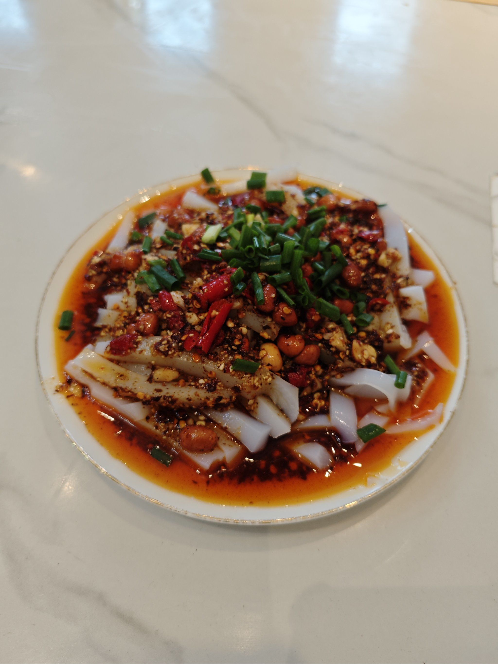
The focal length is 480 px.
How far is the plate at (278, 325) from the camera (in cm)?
25.4
